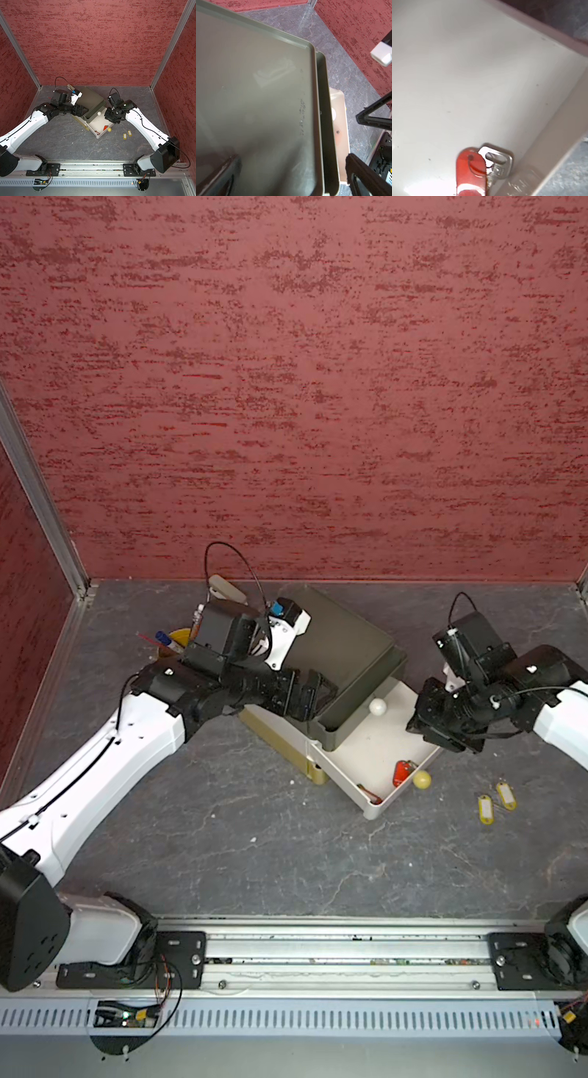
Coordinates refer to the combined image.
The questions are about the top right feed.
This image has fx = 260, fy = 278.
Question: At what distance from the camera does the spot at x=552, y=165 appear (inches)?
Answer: 5.4 in

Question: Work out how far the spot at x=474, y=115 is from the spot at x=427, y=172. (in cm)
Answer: 5.7 cm

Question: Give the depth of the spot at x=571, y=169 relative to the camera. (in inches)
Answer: 10.3 in

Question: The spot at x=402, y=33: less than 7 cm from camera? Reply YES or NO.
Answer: NO

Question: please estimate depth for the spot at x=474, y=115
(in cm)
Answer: 18.6 cm

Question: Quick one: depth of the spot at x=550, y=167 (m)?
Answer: 0.138 m

